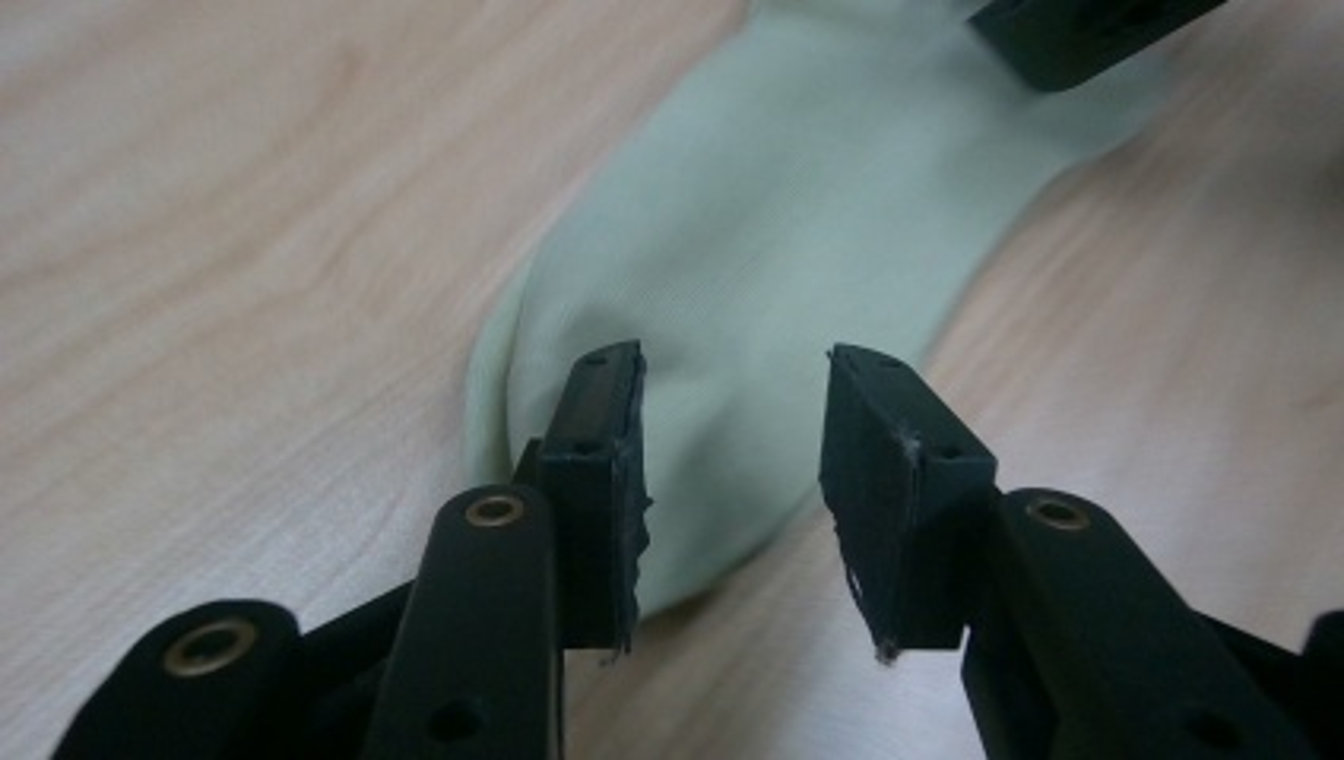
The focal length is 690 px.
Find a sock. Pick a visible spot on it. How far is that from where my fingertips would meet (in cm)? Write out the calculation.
Where the fingertips would meet: at (734, 419), depth ≈ 11.2 cm
Sock: at (794, 204), depth ≈ 15.2 cm
Forward = object depth - fingertip depth = 15.2 - 11.2 = 4.0 cm
Right of the fingertips ≈ 1.7 cm
Down from the fingertips ≈ -4.6 cm
Total distance = √(forward² + right² + down²) = √(4.0² + 1.7² + (-4.6)²) = 6.3 cm
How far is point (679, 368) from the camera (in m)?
0.129
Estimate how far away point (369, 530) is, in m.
0.125
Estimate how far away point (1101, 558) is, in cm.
6.4
